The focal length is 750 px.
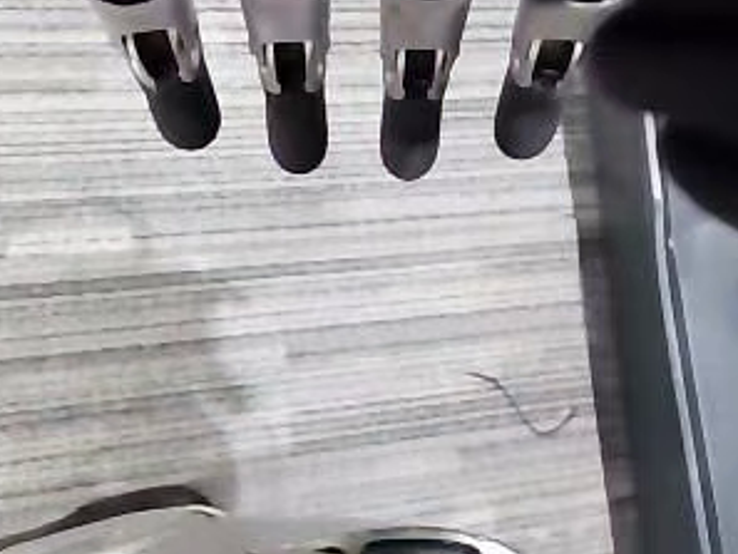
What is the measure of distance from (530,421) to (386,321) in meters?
0.145

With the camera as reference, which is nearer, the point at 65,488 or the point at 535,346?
the point at 65,488

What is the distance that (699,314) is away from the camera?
0.494 m

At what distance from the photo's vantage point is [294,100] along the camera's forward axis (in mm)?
171

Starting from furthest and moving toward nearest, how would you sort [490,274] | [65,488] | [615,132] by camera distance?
[490,274], [615,132], [65,488]

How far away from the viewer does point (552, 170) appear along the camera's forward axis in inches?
25.73

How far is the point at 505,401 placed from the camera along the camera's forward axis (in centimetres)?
60.7

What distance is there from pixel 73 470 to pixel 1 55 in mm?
308

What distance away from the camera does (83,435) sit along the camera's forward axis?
536 millimetres

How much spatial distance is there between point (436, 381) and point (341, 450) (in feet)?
0.310

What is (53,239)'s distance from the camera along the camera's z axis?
21.92 inches

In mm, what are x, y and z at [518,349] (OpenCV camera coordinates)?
(124, 60, 617)

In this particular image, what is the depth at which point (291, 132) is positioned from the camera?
0.181 metres

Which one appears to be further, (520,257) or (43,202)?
(520,257)

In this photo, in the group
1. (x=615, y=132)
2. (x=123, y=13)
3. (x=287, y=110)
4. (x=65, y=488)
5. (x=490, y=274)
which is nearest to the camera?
(x=123, y=13)

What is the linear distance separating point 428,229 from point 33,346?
313 millimetres

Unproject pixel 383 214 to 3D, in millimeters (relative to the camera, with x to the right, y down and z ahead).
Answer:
(13, -49, 614)

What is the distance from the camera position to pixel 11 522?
0.517 metres

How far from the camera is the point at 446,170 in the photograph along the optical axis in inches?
24.90

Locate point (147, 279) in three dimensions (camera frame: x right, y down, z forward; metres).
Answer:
(-0.165, 0.003, 0.566)

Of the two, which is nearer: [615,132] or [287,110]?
[287,110]

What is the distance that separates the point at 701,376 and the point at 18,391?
1.546ft

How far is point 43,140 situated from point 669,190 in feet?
1.469
